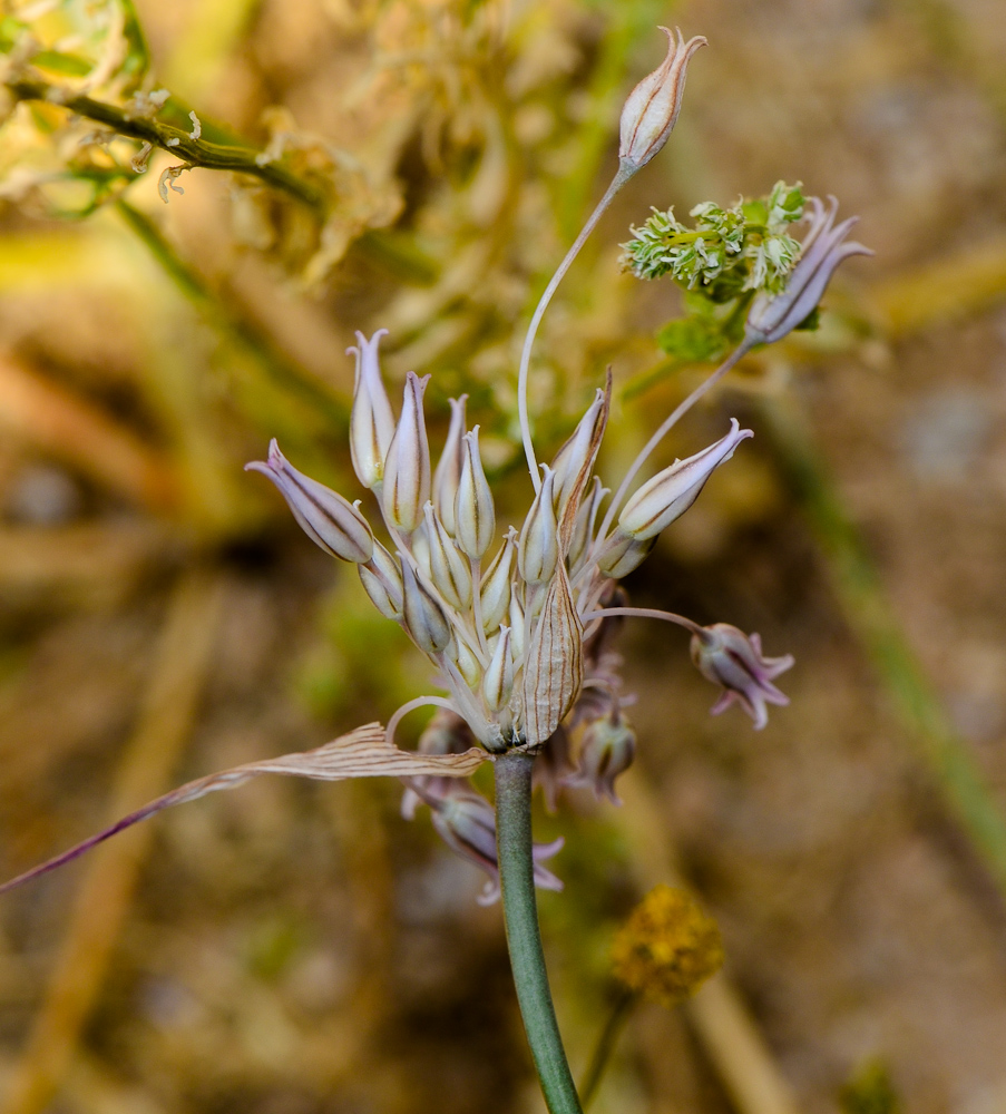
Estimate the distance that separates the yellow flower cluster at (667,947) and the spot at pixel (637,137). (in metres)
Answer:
Around 0.054 metres
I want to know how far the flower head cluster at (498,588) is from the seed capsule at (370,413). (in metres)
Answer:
Around 0.014 metres
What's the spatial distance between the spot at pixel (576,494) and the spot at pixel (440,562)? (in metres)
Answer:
Around 0.010 metres
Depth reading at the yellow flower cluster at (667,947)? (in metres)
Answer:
Around 0.100 metres
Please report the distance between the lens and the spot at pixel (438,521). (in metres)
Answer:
Around 0.092 metres
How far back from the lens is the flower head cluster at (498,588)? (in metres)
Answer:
Around 0.092 metres
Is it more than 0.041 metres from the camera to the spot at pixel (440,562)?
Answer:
Yep
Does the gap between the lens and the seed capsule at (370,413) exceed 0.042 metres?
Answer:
Yep
